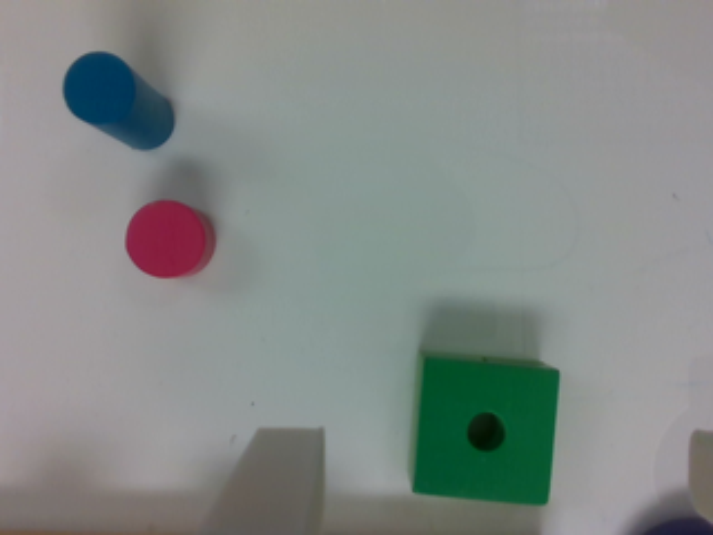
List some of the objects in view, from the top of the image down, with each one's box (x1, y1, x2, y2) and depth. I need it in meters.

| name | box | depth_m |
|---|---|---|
| blue cylinder | [65, 51, 174, 149] | 0.273 |
| red cylinder | [125, 201, 216, 279] | 0.305 |
| green block with hole | [412, 354, 559, 504] | 0.323 |

